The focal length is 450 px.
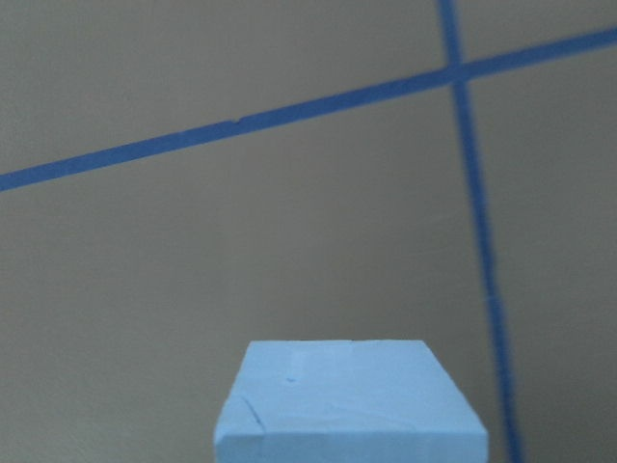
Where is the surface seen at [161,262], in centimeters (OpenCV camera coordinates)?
(-9.5, 1.9, 28.9)

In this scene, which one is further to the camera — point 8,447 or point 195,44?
point 8,447

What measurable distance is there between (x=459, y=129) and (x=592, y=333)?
0.158m

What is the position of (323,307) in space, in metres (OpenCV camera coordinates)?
(0.010, 0.048, 0.290)

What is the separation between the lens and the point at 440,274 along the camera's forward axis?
11.27 inches

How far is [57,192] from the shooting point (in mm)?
285

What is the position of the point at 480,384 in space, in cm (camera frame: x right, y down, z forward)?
(11.3, 9.9, 29.3)

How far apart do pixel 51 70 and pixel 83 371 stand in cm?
19.4

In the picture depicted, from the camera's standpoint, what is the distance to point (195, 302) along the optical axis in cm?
29.1

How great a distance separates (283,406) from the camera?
0.115m

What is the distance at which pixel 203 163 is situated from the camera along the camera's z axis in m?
0.281

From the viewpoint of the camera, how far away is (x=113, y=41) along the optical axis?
27.4 centimetres

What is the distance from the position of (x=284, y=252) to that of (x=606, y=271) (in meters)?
0.206

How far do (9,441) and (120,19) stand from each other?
0.949 ft

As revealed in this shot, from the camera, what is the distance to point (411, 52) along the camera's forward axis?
0.272 metres

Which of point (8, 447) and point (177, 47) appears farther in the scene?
point (8, 447)

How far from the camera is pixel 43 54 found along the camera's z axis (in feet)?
0.904

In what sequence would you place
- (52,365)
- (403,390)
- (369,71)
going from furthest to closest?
(52,365) > (369,71) > (403,390)

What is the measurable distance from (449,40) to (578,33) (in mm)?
78

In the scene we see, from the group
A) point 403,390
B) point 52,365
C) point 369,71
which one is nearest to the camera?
point 403,390

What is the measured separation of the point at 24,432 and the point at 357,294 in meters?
0.245

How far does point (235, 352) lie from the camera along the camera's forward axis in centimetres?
29.5
